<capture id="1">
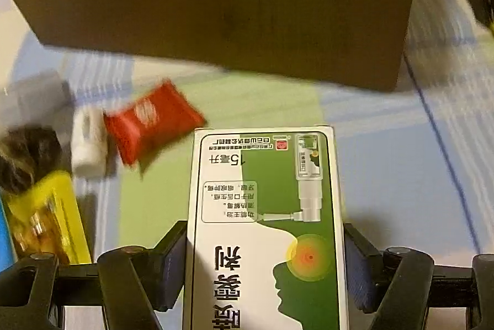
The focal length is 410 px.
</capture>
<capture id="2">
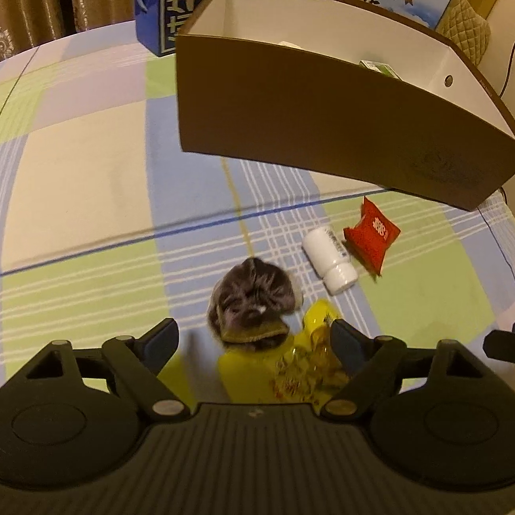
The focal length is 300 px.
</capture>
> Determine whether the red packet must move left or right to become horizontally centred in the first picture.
right
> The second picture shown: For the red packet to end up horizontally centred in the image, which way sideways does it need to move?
left
